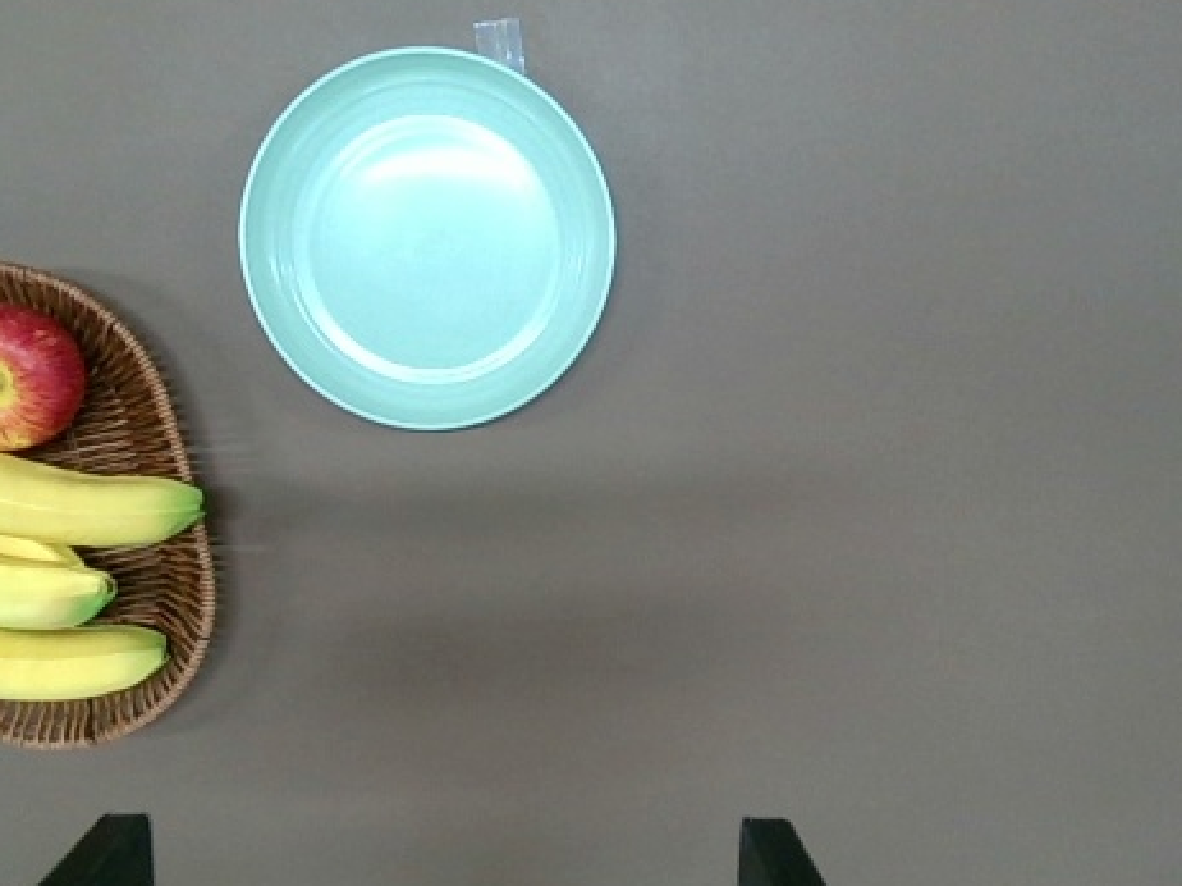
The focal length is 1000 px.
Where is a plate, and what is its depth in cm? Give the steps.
Location: (428, 203)
Edge pixels: (427, 47), (427, 428)
Apparent size = 428 - 47 = 381 px
Real size: about 19.7 cm
Distance from the camera = focal length * real size / apparent size = 1000 * 19.7 / 381 = 51.7 cm
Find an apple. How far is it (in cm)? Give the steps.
Location: (6, 375)
Edge pixels: (5, 303), (5, 449)
Apparent size = 449 - 303 = 146 px
Real size: about 7.4 cm
Distance from the camera = focal length * real size / apparent size = 1000 * 7.4 / 146 = 50.7 cm
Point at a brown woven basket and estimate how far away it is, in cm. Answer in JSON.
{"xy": [126, 428], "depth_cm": 55.3}
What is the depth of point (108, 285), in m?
0.55
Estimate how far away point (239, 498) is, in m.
0.57
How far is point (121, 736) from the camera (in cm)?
57.2
